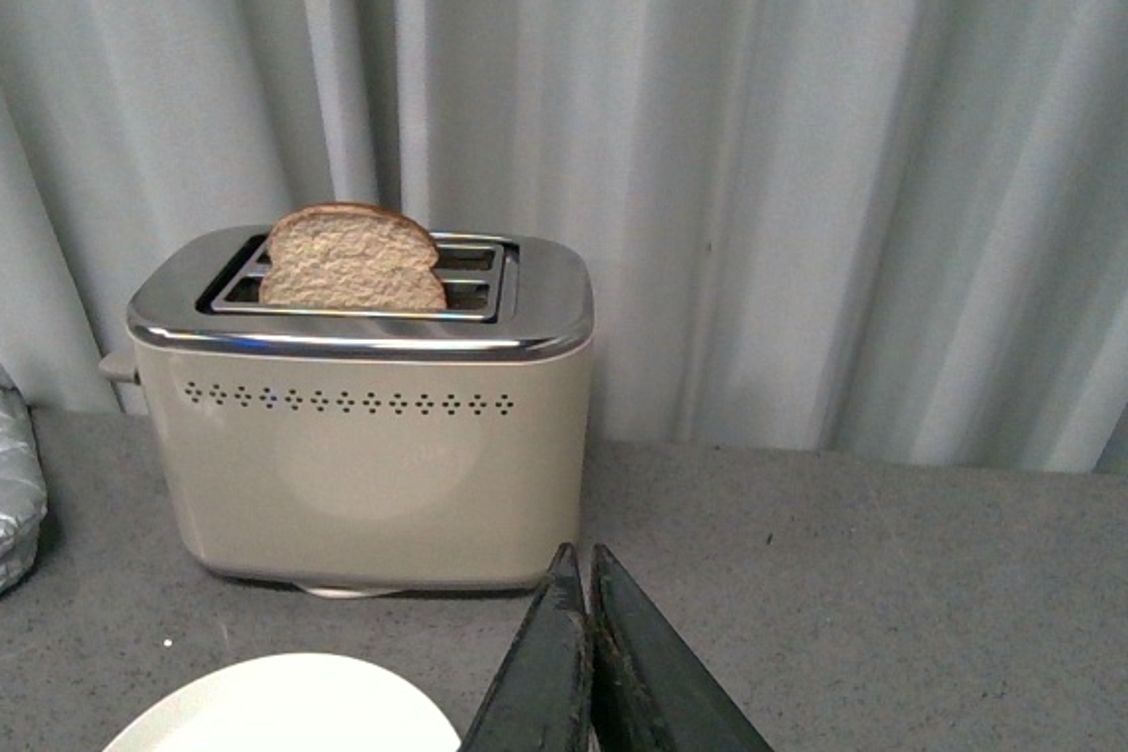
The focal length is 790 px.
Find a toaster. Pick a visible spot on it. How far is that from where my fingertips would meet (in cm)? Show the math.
Where the fingertips would meet: at (558, 565), depth ≈ 10.0 cm
Toaster: at (352, 452), depth ≈ 41.6 cm
Ahead = object depth − fingertip depth = 41.6 − 10.0 = 31.6 cm
Right of the fingertips ≈ -8.4 cm
Down from the fingertips ≈ 1.1 cm
Distance = √(ahead² + right² + down²) = √(31.6² + (-8.4)² + 1.1²) = 32.7 cm
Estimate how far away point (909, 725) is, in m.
0.408
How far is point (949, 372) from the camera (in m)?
0.578
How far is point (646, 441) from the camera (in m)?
0.635
